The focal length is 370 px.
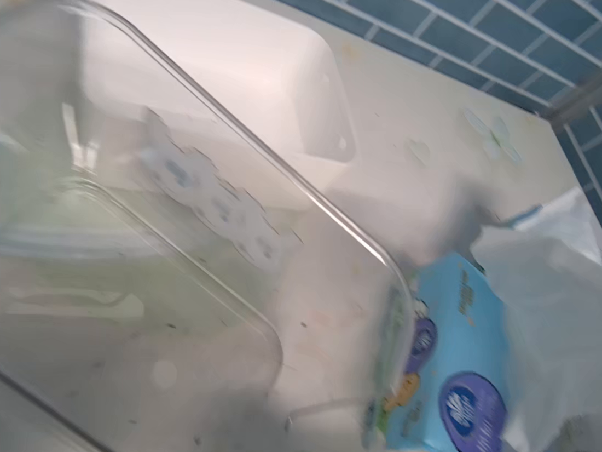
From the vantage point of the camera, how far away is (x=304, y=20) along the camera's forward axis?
1.438 ft

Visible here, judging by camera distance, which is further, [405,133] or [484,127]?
[484,127]

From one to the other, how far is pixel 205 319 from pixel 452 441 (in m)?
0.152

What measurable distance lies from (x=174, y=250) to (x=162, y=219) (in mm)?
22

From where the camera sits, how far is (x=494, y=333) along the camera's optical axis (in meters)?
0.250

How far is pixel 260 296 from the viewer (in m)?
0.247

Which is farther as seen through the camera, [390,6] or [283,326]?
[390,6]

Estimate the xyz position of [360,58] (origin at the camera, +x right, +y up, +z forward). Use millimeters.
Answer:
(69, 187, 470)

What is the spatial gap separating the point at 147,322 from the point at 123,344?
0.017 m

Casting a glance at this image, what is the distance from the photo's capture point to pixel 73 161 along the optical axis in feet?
0.728

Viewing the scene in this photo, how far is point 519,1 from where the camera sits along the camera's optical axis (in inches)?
21.32

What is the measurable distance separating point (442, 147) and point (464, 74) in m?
0.224

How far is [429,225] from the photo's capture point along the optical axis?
390mm

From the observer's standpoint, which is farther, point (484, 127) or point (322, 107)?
point (484, 127)

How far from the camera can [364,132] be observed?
0.405 m

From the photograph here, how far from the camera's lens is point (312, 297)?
0.882 feet

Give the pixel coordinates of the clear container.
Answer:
(96, 247)

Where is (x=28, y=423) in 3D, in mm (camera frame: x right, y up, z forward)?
(-128, -86, 155)
